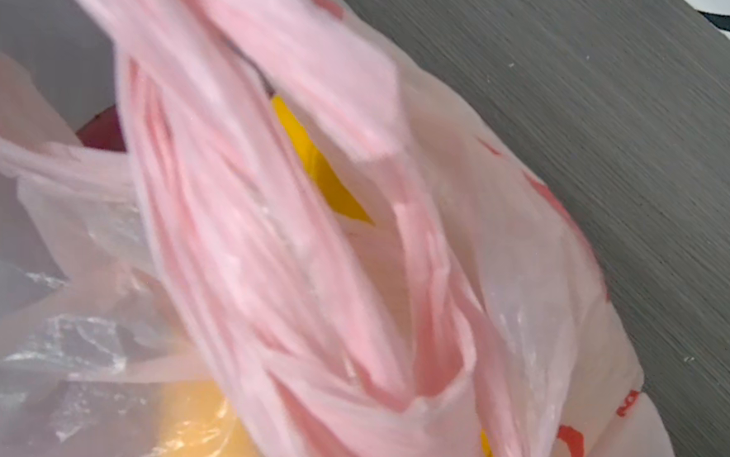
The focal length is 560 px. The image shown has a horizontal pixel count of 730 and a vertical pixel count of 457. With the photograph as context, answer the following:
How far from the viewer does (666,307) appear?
271 mm

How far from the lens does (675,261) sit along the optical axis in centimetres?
28.7

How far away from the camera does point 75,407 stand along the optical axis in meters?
0.127

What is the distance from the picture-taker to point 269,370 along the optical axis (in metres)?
0.071

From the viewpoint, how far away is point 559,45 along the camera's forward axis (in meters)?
0.378

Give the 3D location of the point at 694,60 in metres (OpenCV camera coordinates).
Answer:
(0.229, -0.110, 0.371)

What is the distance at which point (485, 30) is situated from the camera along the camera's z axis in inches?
15.10

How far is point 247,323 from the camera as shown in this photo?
7.2 cm

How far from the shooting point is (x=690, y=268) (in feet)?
0.933

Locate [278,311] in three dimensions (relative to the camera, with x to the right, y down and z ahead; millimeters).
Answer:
(-10, 10, 72)

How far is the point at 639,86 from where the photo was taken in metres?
0.358

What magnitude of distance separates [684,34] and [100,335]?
1.352 feet

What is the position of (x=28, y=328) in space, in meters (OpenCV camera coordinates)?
(-0.068, 0.021, 0.129)
